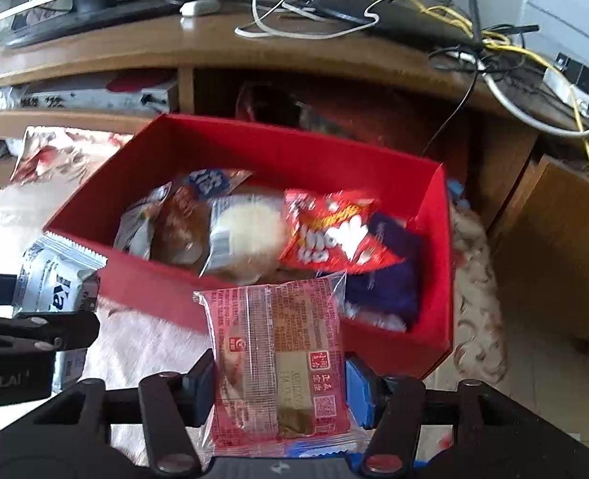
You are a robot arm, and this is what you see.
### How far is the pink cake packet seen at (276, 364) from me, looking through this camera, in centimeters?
roughly 12.7 cm

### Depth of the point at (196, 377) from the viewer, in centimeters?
roughly 10.1 cm

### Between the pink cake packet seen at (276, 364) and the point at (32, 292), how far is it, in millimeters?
roughly 141 mm

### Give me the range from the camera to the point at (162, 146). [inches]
roughly 13.3 in

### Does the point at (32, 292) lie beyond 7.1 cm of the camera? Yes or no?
yes

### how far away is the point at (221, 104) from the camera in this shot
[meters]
roughly 0.434 m

